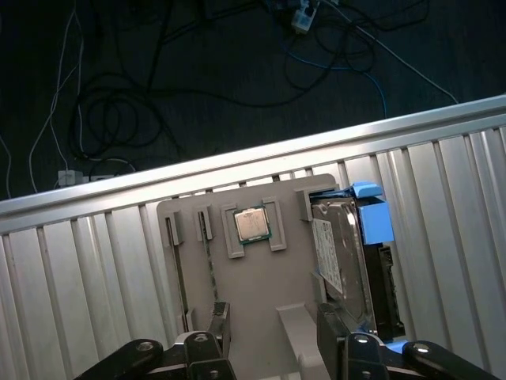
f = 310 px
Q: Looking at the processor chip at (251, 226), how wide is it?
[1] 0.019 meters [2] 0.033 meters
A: 2
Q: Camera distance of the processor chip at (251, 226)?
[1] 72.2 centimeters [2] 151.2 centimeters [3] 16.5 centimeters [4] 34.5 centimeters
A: 4
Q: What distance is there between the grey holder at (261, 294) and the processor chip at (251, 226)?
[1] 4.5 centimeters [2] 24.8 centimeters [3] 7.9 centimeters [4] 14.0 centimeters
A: 3
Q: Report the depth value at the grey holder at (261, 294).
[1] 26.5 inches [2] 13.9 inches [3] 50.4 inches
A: 2
